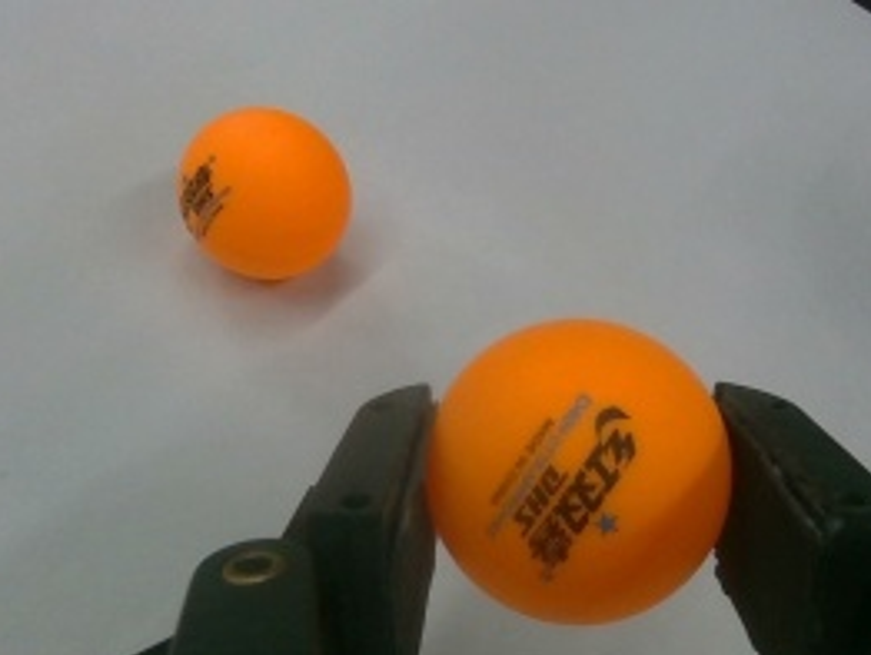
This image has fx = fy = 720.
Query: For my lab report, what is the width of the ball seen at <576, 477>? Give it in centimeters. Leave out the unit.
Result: 3.3
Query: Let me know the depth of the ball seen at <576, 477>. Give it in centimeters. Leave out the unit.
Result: 7.0
